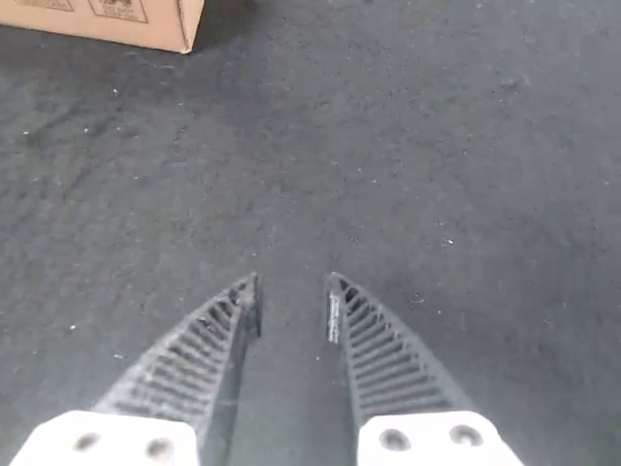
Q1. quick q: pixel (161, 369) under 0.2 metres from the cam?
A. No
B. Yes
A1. B

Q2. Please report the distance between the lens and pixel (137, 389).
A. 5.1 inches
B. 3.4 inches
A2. B

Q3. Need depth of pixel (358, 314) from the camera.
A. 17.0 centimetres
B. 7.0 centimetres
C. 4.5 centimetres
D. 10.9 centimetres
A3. D

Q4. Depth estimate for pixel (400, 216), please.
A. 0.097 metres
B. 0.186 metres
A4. B

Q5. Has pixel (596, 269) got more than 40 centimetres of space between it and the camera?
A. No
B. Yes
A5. A

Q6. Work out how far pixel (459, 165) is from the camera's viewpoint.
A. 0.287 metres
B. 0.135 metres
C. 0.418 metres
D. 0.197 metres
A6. D

